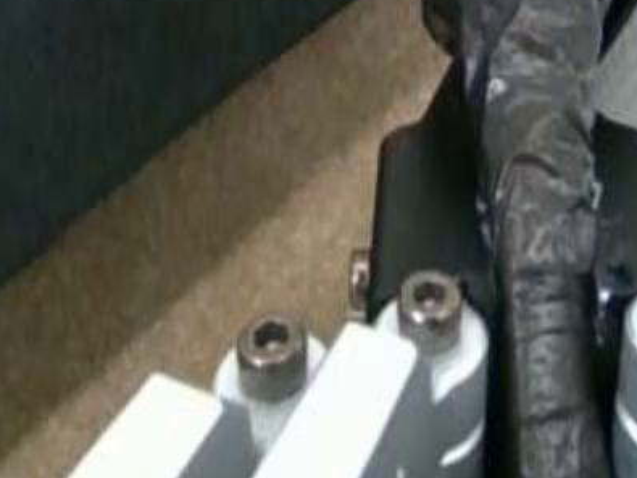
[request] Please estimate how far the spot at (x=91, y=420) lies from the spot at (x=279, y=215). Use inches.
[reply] 6.0 inches.
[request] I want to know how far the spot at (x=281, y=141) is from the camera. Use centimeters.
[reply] 55.9 centimeters.
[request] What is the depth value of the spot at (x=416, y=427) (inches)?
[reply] 3.4 inches.
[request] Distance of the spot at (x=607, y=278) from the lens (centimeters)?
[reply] 9.8 centimeters.
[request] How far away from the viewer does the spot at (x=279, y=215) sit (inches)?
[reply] 21.8 inches.
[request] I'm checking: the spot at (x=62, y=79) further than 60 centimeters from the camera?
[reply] No.
